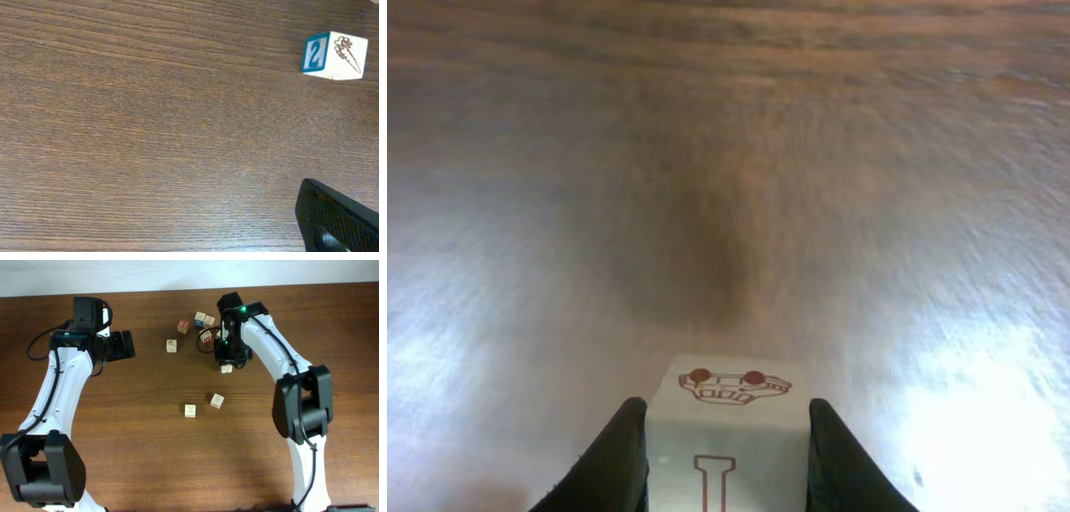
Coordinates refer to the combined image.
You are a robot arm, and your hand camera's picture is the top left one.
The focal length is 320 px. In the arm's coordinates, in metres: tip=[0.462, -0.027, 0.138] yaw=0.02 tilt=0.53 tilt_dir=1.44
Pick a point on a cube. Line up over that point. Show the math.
Cube: at (333, 55)
Spot straight below the gripper: (124, 142)
Offset right in the picture ≈ 0.149 m
Offset up in the picture ≈ 0.067 m
Picture right, in the arm's axes = (cos(yaw), sin(yaw)) = (cos(0.02), sin(0.02)) = (1.000, 0.020)
Picture up, in the arm's axes = (-sin(yaw), cos(yaw)) = (-0.020, 1.000)
Move = offset right × picture right + offset up × picture up = 0.149 × (1.000, 0.020) + 0.067 × (-0.020, 1.000) = (0.148, 0.070) m
Goal = tip + move = (0.462, -0.027) + (0.148, 0.070) = (0.610, 0.043) m
Distance to move = √(0.148² + 0.070²) = 0.164 m
Lined up before moving (within 0.02 m)? 0.164 ≥ 0.02, so no
